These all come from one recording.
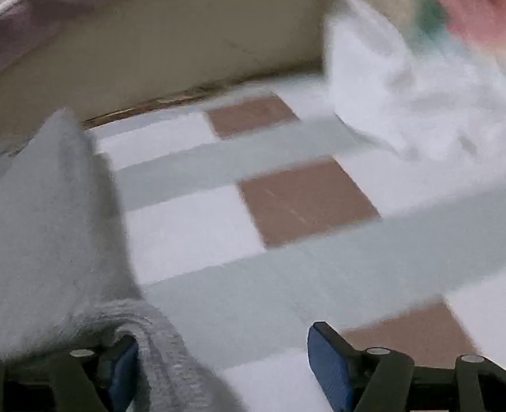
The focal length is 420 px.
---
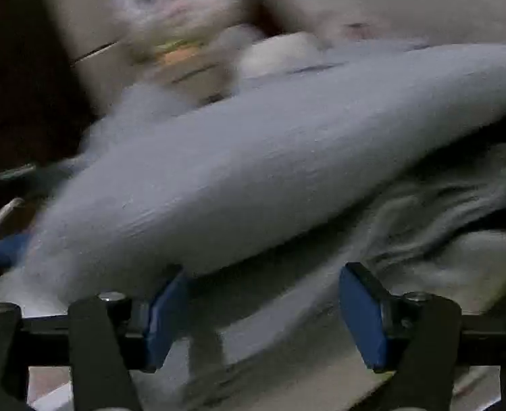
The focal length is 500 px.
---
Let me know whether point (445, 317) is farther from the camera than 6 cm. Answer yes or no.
yes
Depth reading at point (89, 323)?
8.7 cm or so.
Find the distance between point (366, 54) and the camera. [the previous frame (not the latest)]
35.9 cm from the camera.
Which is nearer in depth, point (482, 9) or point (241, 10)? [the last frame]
That's point (482, 9).
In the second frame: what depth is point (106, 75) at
It's about 77.2 cm away.
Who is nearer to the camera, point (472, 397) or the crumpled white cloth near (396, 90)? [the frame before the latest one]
Point (472, 397) is closer to the camera.
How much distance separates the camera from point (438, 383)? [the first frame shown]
Somewhere near 8.3 cm.
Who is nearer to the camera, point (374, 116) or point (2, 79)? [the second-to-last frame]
That's point (374, 116).
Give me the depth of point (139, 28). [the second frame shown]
Close to 67.2 cm.
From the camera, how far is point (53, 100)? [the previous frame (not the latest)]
Approximately 38.8 cm.
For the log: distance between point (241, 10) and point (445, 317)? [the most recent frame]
Estimated: 63.5 cm.
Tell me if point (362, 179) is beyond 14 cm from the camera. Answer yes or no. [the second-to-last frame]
yes
